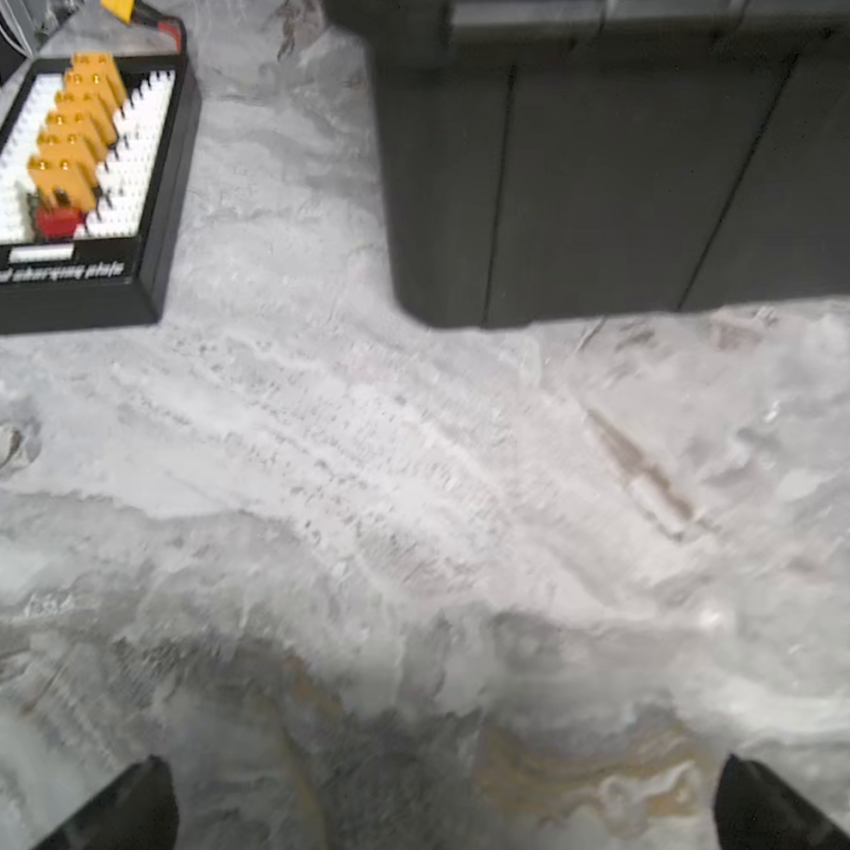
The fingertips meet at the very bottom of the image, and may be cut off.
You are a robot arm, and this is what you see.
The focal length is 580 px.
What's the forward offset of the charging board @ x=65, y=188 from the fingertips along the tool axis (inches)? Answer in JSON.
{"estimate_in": 6.3}
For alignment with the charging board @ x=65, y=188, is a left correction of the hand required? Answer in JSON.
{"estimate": true}
